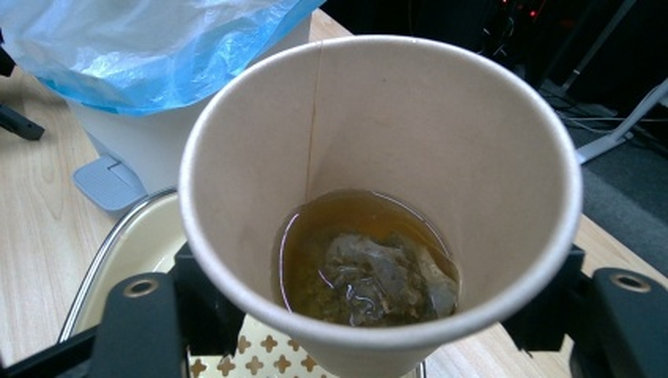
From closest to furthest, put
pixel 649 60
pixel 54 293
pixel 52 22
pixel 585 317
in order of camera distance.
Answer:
pixel 585 317
pixel 52 22
pixel 54 293
pixel 649 60

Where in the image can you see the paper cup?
(377, 196)

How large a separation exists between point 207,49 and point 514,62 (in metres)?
2.091

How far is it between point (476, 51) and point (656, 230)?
1.046m

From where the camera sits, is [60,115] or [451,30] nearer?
[60,115]

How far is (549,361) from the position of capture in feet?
0.906

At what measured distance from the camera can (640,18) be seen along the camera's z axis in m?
1.471

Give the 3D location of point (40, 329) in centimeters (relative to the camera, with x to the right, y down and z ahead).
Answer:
(-21.0, 10.1, 24.4)

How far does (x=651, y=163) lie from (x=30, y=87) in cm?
217.3

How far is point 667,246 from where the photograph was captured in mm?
1259

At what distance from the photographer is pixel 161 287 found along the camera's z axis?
6.6 centimetres

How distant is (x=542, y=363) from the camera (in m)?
0.275

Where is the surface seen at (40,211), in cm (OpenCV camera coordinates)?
(-26.2, 2.1, 30.3)

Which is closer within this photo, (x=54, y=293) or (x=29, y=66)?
(x=29, y=66)

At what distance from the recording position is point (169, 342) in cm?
5.3

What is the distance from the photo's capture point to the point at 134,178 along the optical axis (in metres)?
0.302

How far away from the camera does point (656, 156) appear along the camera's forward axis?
1608 mm
